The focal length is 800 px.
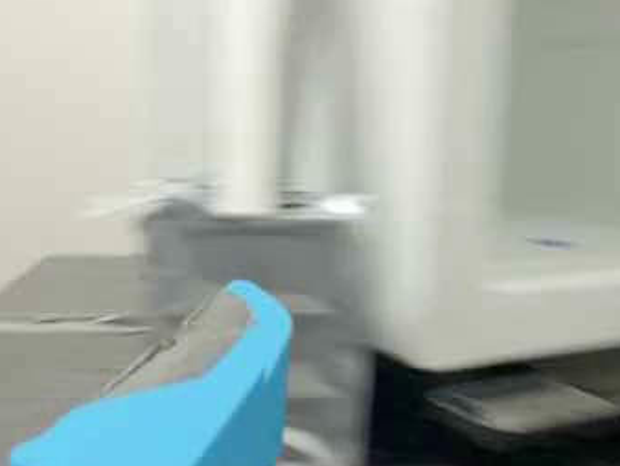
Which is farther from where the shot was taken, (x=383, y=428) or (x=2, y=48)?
(x=2, y=48)

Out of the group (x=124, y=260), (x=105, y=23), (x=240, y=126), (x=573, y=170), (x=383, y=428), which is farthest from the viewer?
(x=105, y=23)

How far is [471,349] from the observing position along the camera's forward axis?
0.361 metres

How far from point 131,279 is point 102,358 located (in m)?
0.226

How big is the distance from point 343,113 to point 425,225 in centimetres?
8.1

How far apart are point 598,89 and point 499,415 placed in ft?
1.069

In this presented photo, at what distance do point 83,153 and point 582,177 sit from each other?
2.560 feet

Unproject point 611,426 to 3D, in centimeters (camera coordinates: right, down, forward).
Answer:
(12.9, 8.3, 35.9)

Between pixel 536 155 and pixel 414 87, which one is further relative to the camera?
pixel 536 155

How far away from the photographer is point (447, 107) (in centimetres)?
33.7

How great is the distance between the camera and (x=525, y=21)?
0.626m

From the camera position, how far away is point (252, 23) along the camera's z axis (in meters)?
0.322

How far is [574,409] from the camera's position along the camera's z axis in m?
0.357

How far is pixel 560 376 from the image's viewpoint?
42.4 centimetres

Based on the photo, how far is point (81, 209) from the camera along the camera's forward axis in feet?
3.857

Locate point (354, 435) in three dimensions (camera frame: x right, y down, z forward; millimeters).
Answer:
(18, 86, 342)

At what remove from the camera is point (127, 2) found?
3.700 ft

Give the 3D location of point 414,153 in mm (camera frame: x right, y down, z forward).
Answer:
(45, -34, 347)

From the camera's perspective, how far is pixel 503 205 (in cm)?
64.9

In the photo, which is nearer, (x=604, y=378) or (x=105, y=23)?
(x=604, y=378)

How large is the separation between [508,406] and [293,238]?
11.7cm

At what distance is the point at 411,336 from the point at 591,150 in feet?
0.979

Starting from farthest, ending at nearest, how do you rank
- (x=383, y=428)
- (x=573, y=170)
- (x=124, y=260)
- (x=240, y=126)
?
(x=124, y=260) > (x=573, y=170) > (x=383, y=428) > (x=240, y=126)
